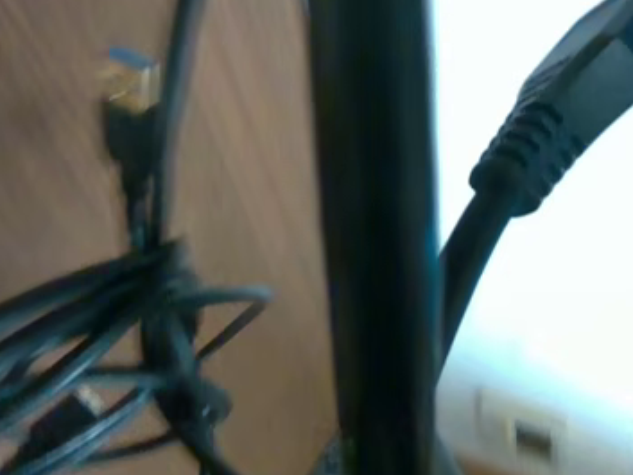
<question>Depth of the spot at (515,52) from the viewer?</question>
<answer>Around 44 cm.</answer>
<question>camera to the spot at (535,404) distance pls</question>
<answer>Around 76 cm.</answer>
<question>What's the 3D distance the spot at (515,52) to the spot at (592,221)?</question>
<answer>Around 17 cm.</answer>
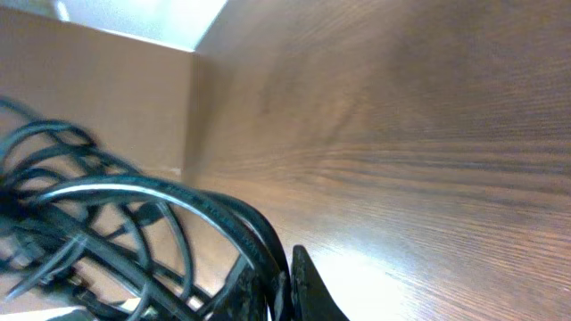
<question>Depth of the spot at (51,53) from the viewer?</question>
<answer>Around 82 cm.</answer>
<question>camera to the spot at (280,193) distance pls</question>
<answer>Around 40 cm.</answer>
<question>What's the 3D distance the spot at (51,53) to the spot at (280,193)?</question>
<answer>Around 86 cm.</answer>
